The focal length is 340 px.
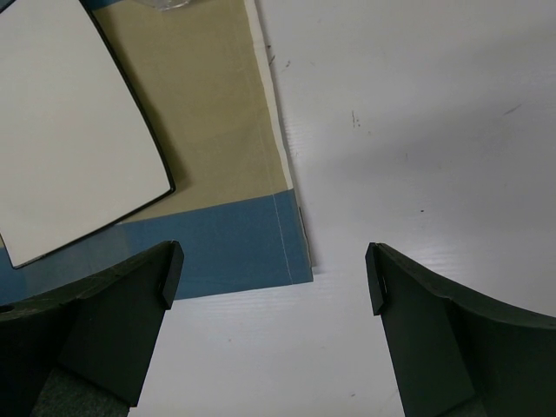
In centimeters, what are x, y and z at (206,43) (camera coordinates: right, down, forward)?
(-6.8, -14.0, 29.0)

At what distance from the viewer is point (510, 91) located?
26.3cm

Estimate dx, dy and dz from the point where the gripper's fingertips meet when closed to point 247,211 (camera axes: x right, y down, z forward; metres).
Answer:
(-0.030, -0.014, 0.168)

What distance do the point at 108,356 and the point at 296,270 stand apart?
0.758ft

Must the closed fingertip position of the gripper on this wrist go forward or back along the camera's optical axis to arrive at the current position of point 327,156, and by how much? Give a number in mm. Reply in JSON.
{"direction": "forward", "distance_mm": 149}

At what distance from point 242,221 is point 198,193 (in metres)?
0.050

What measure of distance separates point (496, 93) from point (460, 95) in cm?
2.7

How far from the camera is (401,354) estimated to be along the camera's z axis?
11.1cm

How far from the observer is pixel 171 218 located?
0.333m

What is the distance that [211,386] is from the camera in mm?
382

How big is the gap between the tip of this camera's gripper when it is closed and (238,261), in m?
0.187

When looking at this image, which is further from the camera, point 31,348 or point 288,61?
point 288,61

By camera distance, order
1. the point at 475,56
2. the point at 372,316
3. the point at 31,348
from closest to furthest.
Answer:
1. the point at 31,348
2. the point at 475,56
3. the point at 372,316

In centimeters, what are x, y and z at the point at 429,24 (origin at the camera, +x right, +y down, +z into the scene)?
(11.1, -14.0, 26.1)

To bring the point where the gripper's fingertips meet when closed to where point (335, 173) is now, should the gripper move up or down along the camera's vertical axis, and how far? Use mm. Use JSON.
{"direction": "up", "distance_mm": 48}

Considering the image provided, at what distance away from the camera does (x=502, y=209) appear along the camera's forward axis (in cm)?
28.4

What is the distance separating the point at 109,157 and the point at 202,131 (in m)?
0.096

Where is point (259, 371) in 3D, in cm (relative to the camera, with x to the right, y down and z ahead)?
(-2.9, 17.9, 36.6)

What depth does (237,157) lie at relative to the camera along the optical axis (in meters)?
0.308

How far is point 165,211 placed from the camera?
33.3 centimetres

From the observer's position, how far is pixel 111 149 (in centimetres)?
31.9

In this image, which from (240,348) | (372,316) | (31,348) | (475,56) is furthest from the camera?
(240,348)

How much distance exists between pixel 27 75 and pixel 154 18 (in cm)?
13.7

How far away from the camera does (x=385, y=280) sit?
0.130 m

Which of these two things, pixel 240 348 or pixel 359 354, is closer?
pixel 359 354

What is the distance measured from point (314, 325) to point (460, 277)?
0.473 feet

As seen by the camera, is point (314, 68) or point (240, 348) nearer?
point (314, 68)
